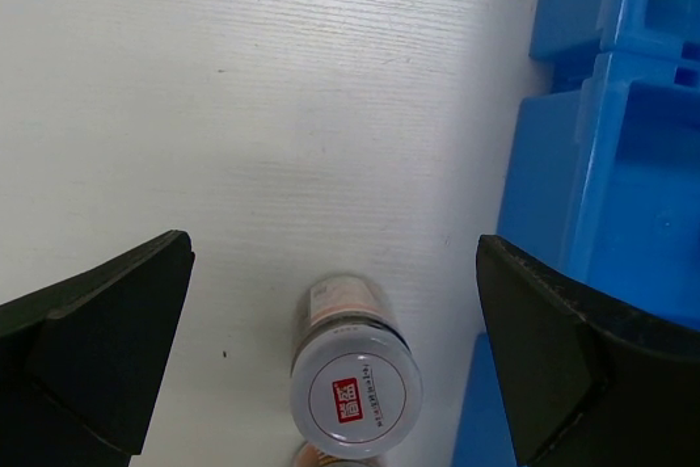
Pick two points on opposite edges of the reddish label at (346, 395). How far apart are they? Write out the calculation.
True span ≈ 2.0 cm
Edge pixels: (344, 379), (351, 421)
Apparent span = √((351 − 344)² + (421 − 379)²) = 43 px
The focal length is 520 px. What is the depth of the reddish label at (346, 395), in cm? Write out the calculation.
Depth = focal length × true span ÷ apparent span = 520 × 2.0 ÷ 43 = 24.2 cm
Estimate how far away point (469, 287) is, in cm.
32.9
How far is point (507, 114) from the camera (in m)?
0.32
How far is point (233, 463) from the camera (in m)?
0.33
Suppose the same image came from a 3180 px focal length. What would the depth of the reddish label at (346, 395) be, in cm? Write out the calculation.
Depth = focal length × true span ÷ apparent span = 3180 × 2.0 ÷ 43 = 147.9 cm
